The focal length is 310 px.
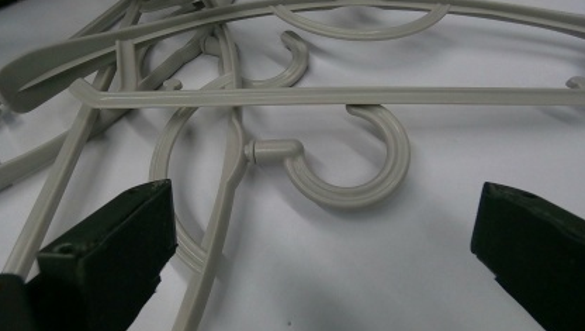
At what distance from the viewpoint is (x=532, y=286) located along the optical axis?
0.071m

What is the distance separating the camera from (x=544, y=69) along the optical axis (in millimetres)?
202

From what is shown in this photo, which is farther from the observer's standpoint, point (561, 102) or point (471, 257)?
point (561, 102)

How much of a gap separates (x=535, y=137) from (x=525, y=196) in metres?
0.130

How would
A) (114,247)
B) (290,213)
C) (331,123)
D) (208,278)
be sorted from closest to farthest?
(114,247) → (208,278) → (290,213) → (331,123)

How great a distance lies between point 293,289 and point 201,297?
0.040 meters

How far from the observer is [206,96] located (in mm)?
162

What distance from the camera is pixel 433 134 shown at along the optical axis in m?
0.180

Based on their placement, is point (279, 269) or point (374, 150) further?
point (374, 150)

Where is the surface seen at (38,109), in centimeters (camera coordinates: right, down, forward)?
(-18.0, -4.0, 21.4)

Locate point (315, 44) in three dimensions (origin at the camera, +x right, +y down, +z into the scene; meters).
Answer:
(0.018, -0.092, 0.232)

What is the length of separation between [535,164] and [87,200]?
0.248 metres

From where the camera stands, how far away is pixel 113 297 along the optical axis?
6.1 cm

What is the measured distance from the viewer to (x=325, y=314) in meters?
0.132

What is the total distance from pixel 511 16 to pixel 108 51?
0.263 metres

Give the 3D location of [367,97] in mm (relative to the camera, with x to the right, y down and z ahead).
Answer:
(40, -36, 161)

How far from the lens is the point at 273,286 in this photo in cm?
14.1

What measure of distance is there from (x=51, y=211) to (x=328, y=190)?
0.474ft

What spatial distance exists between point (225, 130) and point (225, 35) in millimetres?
71

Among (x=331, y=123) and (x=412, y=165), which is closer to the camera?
(x=412, y=165)

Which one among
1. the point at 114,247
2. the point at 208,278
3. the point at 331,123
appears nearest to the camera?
the point at 114,247

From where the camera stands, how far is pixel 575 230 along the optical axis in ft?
0.202

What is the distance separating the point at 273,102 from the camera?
0.530ft
